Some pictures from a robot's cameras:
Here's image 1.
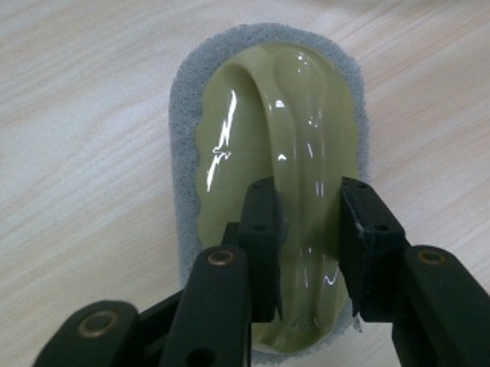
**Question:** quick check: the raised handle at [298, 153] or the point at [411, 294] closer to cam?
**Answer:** I'd say the point at [411, 294].

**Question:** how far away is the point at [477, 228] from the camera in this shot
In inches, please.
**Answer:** Estimated at 7.5 in.

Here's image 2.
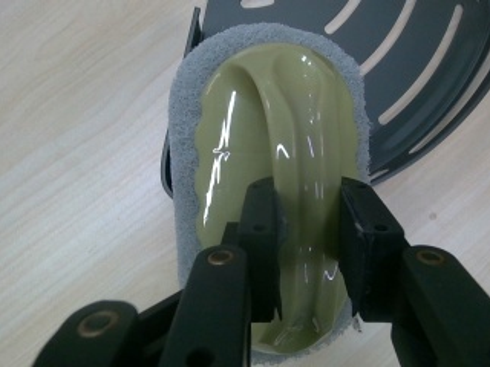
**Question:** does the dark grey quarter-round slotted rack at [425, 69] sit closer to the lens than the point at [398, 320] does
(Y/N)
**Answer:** N

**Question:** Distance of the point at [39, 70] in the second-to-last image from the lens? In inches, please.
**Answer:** Its depth is about 6.4 in.

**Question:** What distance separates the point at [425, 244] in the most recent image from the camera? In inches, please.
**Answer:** 10.1 in.

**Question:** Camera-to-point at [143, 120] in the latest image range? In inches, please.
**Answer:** That's 9.6 in.

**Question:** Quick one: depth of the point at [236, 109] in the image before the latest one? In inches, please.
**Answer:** Roughly 4.2 in.

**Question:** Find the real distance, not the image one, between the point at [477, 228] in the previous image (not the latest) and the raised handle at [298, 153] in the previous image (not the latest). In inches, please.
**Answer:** Close to 6.4 in.

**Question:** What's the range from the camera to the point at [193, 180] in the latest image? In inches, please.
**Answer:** Maybe 5.0 in.

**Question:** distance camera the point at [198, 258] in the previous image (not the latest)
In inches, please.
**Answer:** The point at [198, 258] in the previous image (not the latest) sits about 2.8 in away.

